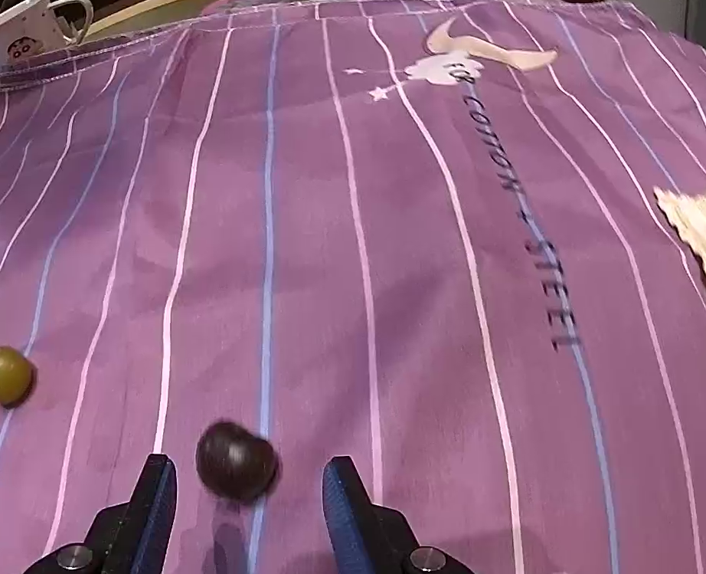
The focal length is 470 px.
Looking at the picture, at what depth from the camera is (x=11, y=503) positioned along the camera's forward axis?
0.142 metres

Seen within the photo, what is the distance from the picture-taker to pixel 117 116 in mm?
305

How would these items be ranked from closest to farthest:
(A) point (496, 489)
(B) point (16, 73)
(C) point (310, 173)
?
1. (A) point (496, 489)
2. (C) point (310, 173)
3. (B) point (16, 73)

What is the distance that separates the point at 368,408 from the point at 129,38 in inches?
17.32

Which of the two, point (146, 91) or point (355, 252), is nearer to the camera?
point (355, 252)

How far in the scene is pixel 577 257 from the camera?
7.91 inches

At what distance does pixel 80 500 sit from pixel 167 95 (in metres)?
0.274

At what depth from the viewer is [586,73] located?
1.036 ft

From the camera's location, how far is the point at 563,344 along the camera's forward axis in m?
0.178

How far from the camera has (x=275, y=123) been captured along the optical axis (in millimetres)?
280

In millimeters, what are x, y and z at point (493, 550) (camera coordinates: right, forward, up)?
(51, 134, -83)

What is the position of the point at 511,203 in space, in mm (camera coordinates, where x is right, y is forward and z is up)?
(79, 220, 42)

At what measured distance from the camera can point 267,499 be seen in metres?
0.148

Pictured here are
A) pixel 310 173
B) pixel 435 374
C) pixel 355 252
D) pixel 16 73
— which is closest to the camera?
pixel 435 374

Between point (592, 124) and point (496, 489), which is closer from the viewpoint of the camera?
point (496, 489)

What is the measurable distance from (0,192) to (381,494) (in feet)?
1.107

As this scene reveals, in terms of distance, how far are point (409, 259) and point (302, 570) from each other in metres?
0.130

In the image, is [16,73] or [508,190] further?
[16,73]

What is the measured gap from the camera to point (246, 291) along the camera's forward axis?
0.202 metres

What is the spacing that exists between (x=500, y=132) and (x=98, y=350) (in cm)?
24.2

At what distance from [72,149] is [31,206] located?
61 mm

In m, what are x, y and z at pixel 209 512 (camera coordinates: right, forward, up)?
(-0.048, 0.145, -0.078)

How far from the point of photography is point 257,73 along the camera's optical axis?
329 millimetres
